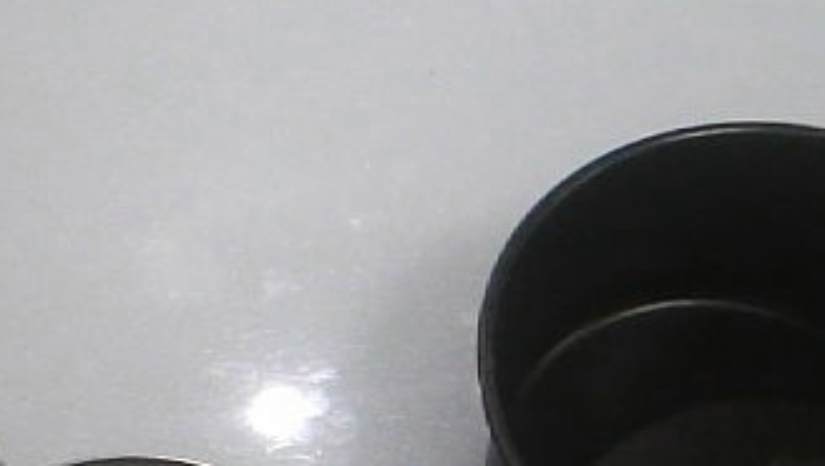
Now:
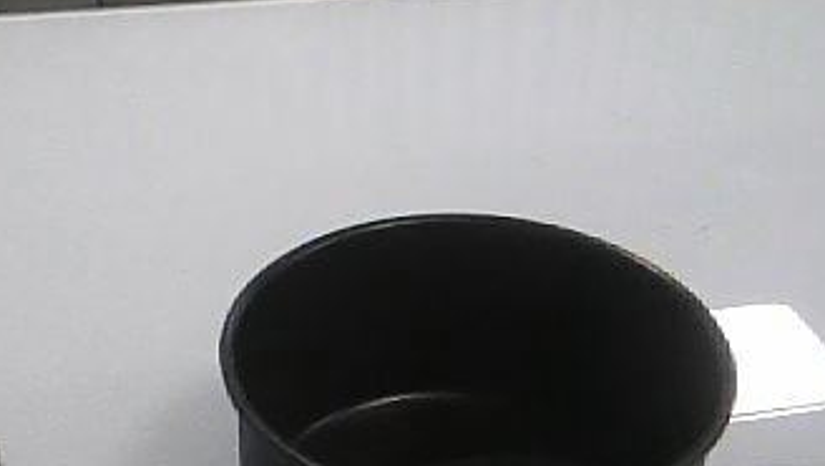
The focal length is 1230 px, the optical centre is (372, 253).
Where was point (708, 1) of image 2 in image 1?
out of view
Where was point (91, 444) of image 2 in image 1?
[320, 328]
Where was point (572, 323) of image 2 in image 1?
out of view
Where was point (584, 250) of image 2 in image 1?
out of view
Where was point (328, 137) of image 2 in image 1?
out of view
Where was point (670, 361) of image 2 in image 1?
out of view
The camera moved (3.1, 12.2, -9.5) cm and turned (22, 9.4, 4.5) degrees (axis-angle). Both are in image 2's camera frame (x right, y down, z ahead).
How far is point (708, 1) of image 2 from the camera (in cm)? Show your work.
In image 1: out of view, so can't triangulate
Depth ≈ 95.6 cm
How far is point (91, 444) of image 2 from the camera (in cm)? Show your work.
In image 1: (320, 328)
Lens distortion: small
Corrected for the turn = (320, 328) rotated by (-22, -9.4, -4.5) degrees = (123, 861)
Disparity in y = 861 - 444 = 417 px
Pixels from centre = 861 - 253 = 608 px
Depth = (focal length * move down - pixels from centre * move ahead) / disparity = (1230 * 12.2 - 608 * (-9.5)) / 417 = (15006 - (-5776)) / 417 = 20782 / 417 = 49.8 cm
